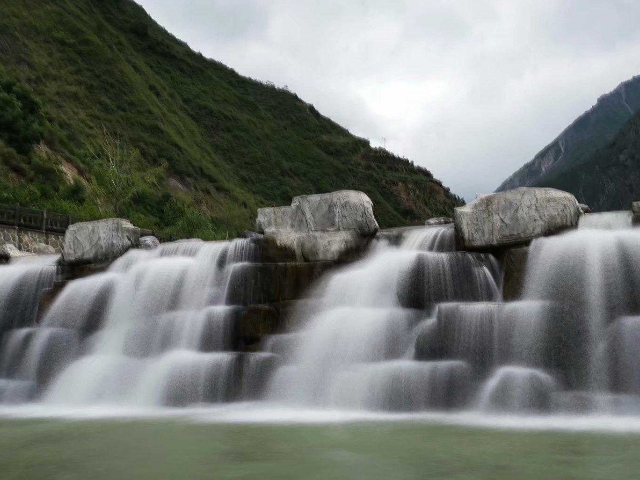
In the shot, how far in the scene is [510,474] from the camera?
5.22m

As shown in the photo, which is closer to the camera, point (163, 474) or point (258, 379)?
point (163, 474)

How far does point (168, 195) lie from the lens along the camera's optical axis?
145 feet

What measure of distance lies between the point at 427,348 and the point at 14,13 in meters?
54.9

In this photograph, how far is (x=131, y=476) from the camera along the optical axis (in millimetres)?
5734

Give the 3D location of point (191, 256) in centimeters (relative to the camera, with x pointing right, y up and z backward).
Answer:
(-256, -30, -1347)

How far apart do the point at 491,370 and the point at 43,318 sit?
28.5ft

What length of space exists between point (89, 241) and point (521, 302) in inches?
365

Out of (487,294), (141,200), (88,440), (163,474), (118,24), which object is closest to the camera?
(163,474)

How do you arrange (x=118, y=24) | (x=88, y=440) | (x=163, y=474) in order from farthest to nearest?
(x=118, y=24), (x=88, y=440), (x=163, y=474)

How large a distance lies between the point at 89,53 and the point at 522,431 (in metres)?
57.8

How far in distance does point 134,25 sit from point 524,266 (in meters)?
78.3

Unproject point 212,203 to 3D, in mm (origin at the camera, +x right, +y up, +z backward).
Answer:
(-8629, 2997, -53882)

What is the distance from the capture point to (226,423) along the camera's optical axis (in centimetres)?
848

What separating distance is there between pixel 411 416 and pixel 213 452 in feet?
9.39

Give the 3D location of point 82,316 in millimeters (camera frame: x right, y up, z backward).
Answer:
(-4383, -1404, -12791)

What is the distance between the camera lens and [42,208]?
2749 cm

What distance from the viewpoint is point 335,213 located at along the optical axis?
13335 mm

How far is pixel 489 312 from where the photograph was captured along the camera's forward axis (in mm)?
8953

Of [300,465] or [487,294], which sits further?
[487,294]

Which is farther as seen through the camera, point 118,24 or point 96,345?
point 118,24

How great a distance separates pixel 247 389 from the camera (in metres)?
10.2

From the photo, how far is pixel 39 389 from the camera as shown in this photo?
38.8 ft
